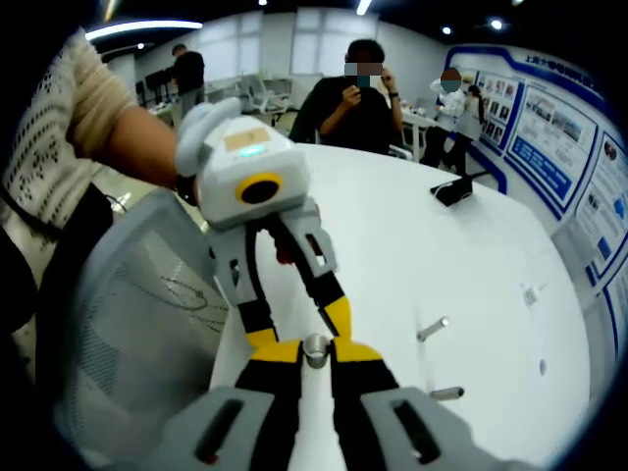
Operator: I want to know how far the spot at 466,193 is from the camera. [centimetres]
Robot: I'd say 50.1cm.
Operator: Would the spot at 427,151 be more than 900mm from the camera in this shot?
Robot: Yep
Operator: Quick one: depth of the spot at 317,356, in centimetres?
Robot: I'd say 11.0cm.
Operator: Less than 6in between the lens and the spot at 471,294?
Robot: Nope
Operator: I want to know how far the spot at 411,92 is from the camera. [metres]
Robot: Close to 3.076m.
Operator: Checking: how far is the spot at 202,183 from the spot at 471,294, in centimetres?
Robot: The distance is about 39.8cm.
